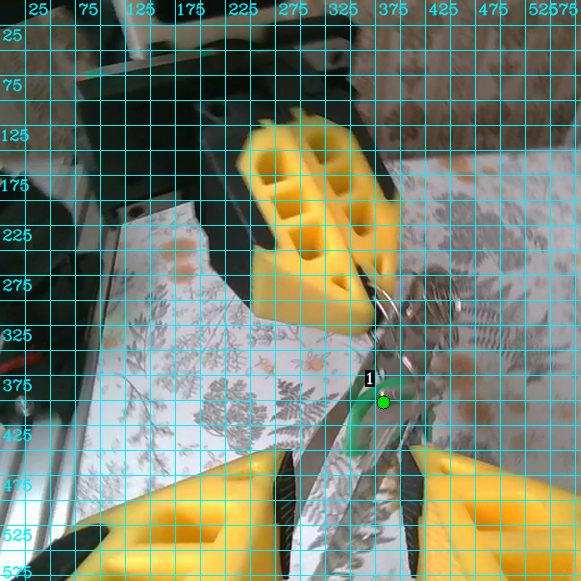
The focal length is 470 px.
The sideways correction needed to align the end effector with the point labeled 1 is 0.5 inches right.
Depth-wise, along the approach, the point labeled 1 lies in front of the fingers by 1.8 inches.
